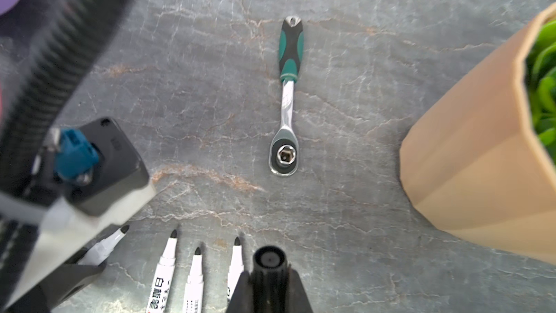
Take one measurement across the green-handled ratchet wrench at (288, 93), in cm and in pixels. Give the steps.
Physical size ~ 15.8 cm
Opposite edges: (281, 176), (296, 16)
Size in the image = sqrt((296 - 281)**2 + (176 - 16)**2) = 161 px
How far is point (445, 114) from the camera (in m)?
0.155
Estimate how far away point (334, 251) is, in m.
0.199
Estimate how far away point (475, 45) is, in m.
0.258
